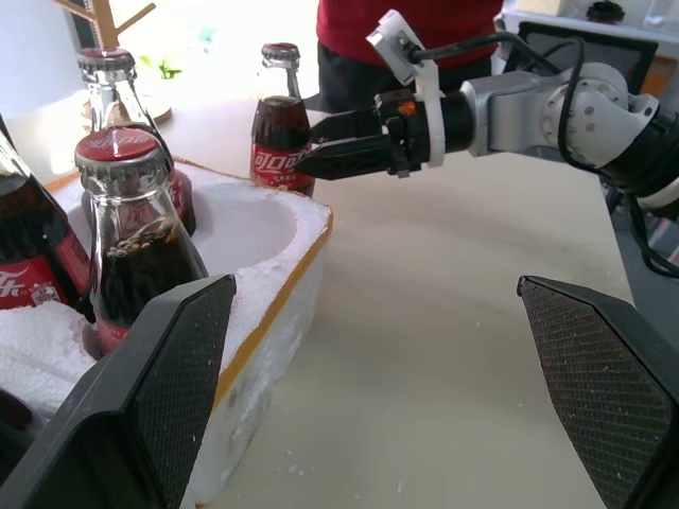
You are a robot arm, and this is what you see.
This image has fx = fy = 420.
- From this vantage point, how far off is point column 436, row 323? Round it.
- Around 33 centimeters
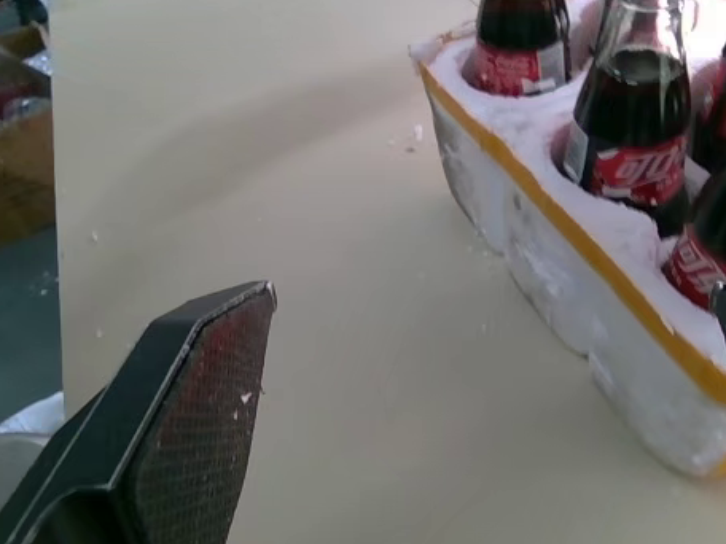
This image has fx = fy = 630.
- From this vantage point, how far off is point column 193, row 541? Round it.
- Around 7 centimeters
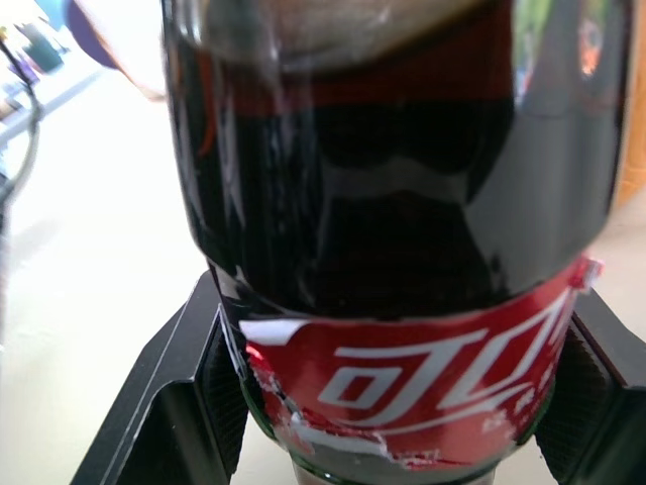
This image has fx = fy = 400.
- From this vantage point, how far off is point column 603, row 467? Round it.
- Around 6 centimeters
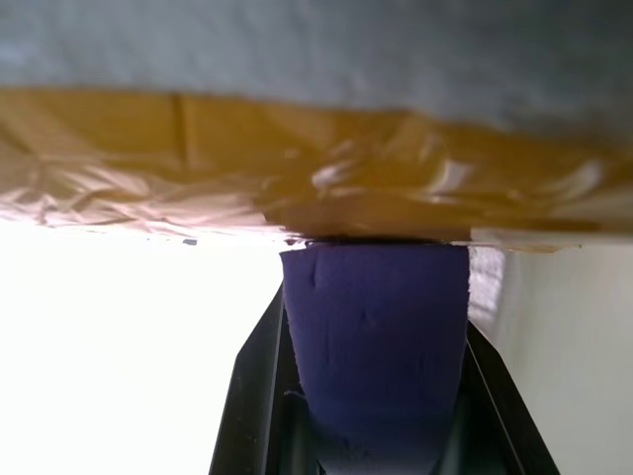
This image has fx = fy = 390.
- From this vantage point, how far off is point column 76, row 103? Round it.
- Around 4 centimeters
